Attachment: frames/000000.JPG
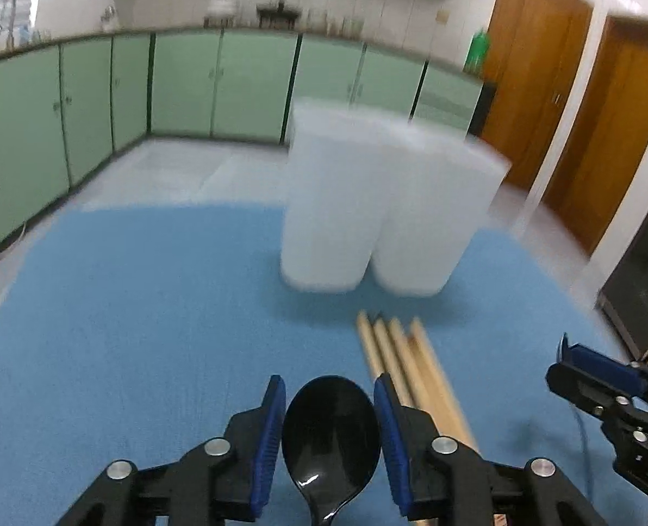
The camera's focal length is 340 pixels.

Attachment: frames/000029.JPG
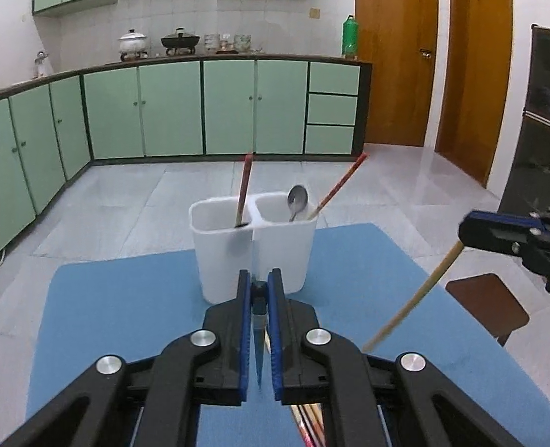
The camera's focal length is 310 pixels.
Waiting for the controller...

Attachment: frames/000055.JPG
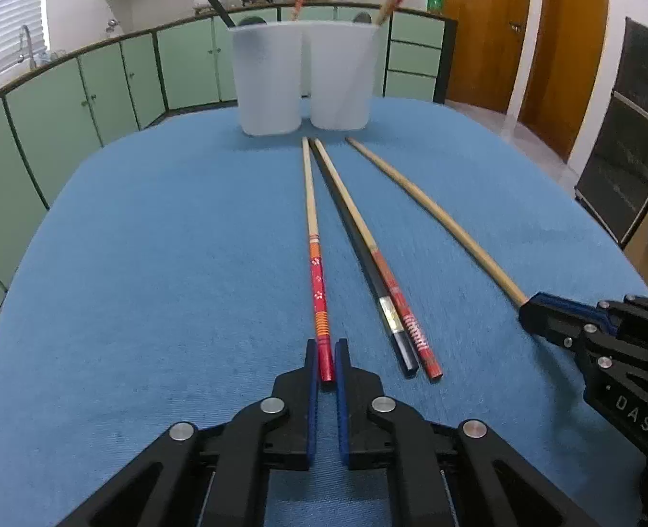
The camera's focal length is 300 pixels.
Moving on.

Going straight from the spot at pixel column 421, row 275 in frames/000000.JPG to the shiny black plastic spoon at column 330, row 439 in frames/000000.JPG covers 16.8 cm.
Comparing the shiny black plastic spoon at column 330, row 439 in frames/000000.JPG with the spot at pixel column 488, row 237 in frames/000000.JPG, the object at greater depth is the spot at pixel column 488, row 237 in frames/000000.JPG.
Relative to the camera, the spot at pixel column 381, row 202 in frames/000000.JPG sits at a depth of 20.7 cm.
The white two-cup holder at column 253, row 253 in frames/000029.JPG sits 35.9 cm from the camera.
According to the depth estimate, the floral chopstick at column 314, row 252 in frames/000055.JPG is 16.6 cm from the camera.
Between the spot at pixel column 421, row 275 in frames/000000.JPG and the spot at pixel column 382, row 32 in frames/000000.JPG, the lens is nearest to the spot at pixel column 421, row 275 in frames/000000.JPG.
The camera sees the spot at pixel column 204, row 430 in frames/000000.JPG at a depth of 14.4 cm.
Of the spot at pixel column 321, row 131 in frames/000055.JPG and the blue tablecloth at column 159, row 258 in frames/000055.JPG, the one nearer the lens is the blue tablecloth at column 159, row 258 in frames/000055.JPG.
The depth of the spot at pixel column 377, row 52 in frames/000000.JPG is 158.8 cm.
